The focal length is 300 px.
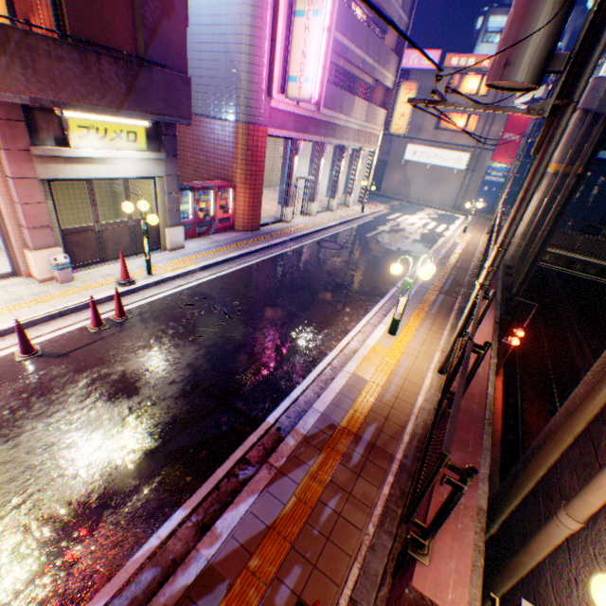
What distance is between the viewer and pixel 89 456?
4.57 m

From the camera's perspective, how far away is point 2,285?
25.6 ft

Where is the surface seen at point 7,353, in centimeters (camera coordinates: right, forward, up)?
(-596, 610, -102)

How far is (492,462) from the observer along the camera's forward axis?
12.4 meters

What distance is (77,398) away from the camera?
543 centimetres

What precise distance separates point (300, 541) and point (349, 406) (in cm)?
248

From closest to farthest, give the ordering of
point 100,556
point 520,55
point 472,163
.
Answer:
point 100,556
point 520,55
point 472,163

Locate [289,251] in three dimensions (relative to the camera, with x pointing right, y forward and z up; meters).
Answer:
(-0.62, 13.78, 2.35)

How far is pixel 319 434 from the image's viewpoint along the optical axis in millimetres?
5258

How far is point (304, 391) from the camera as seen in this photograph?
6.37m

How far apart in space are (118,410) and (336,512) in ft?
13.2

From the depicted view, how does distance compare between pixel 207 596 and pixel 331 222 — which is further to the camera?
pixel 331 222

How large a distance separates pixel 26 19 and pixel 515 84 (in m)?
10.2

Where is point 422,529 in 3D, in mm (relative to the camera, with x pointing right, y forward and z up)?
(1204, 3047, -2280)

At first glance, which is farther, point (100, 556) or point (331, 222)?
point (331, 222)

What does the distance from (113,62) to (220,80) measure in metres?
6.41

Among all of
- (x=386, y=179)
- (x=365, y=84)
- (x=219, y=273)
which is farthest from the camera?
(x=386, y=179)

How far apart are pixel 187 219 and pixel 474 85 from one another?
100ft

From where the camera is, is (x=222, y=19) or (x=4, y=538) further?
(x=222, y=19)

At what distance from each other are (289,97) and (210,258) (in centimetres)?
769

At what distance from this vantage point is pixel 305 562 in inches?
143

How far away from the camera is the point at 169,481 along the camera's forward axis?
443cm

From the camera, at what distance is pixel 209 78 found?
12.5 metres
